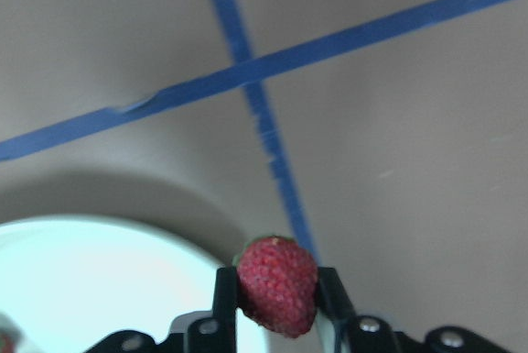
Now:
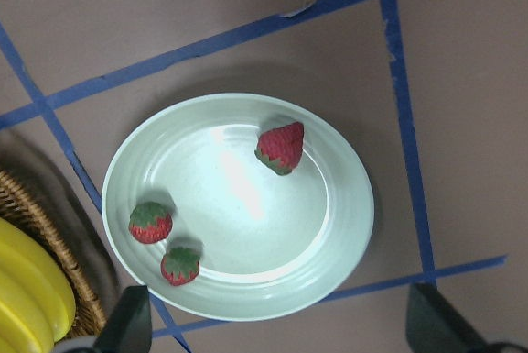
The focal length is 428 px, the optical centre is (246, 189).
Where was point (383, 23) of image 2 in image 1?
[253, 119]
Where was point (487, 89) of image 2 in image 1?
[394, 189]
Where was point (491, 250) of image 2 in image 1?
hidden
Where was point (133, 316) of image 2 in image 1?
on the gripper
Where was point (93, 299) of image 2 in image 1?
out of view
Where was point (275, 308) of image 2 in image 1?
out of view
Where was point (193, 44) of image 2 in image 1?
out of view
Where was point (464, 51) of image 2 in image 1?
[362, 148]
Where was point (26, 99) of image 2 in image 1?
out of view
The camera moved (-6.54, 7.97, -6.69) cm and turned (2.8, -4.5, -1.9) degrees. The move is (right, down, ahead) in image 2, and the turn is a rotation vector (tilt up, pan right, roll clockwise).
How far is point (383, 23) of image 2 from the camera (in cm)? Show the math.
Match in image 1: (253, 119)
Lens distortion: small
Without the rotation = (253, 119) rotated by (-2.8, 4.5, 1.9) degrees = (289, 141)
Shift in y = 141 - 23 = 118 px
Pixels from centre = 141 - 189 = -48 px
Depth = (focal length * move down - pixels from centre * move ahead) / shift = (428 * 7.97 - (-48) * (-6.69)) / 118 = (3411.16 - 321.12) / 118 = 3090.04 / 118 = 26.2 cm
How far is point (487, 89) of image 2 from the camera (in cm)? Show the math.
Match in image 1: (394, 189)
Lens distortion: small
Without the rotation = (394, 189) rotated by (-2.8, 4.5, 1.9) degrees = (433, 216)
Shift in y = 216 - 89 = 127 px
Pixels from centre = 216 - 189 = 27 px
Depth = (focal length * move down - pixels from centre * move ahead) / shift = (428 * 7.97 - 27 * (-6.69)) / 127 = (3411.16 - (-180.63)) / 127 = 3591.79 / 127 = 28.3 cm
